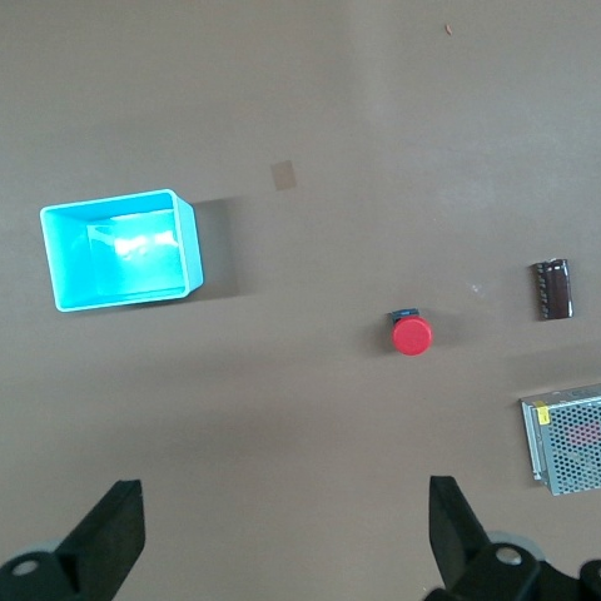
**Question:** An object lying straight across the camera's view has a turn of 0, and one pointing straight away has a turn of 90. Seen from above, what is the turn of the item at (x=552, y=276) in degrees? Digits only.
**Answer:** 83

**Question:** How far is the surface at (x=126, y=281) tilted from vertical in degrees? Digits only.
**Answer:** 89

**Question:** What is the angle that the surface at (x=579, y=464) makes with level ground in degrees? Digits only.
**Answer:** 2

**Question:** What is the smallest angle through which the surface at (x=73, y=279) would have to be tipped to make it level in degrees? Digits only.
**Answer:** 85

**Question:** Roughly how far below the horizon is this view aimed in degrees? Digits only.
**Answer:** 81

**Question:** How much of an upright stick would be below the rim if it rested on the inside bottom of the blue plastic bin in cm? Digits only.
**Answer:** 7

